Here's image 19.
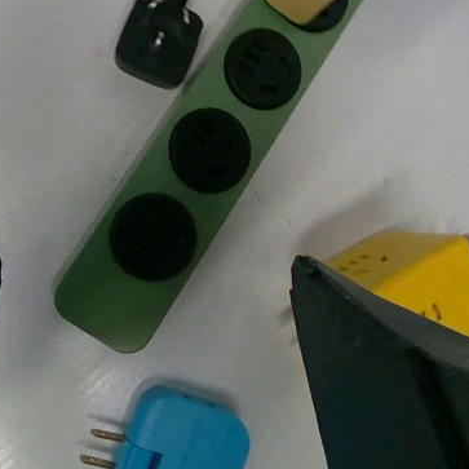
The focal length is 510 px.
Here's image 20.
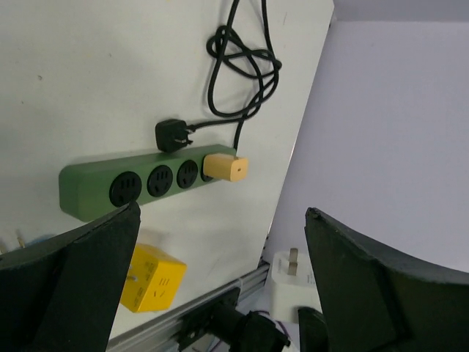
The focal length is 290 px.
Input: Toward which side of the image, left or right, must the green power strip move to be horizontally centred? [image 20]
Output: Right
